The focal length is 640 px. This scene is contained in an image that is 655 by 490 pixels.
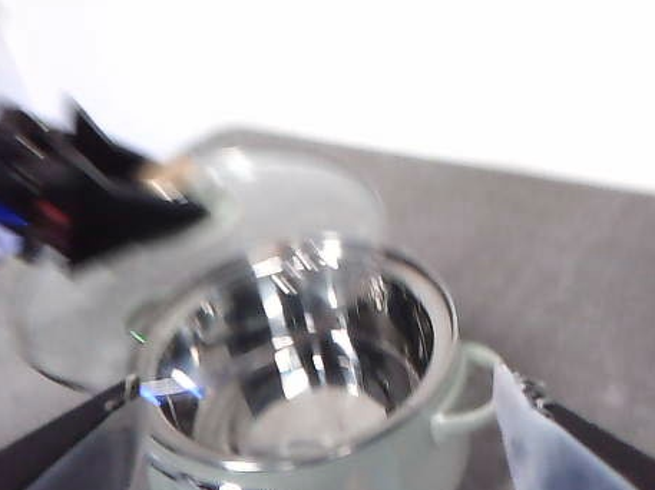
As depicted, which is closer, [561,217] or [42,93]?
[561,217]

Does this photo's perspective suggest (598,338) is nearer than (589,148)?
Yes

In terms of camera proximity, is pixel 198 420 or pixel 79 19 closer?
pixel 198 420

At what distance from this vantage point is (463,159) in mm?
906

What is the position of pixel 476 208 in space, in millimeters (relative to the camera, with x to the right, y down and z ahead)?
(184, -45, 801)

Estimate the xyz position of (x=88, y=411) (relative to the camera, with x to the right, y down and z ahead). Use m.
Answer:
(-0.040, 0.028, 0.107)

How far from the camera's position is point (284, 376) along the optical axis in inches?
21.77

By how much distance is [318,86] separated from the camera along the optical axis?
0.987m

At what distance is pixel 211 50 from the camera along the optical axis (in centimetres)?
107.0

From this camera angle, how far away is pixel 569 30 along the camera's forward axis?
0.734m

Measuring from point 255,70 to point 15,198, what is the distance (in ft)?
2.483

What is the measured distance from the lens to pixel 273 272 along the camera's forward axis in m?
0.534

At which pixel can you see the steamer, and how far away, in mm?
(298, 414), 539 mm

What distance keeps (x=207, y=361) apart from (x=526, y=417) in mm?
430

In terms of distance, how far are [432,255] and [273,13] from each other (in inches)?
18.32

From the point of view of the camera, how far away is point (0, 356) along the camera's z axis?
0.701 meters

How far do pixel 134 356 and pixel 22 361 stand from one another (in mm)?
291

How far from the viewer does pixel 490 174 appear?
866mm
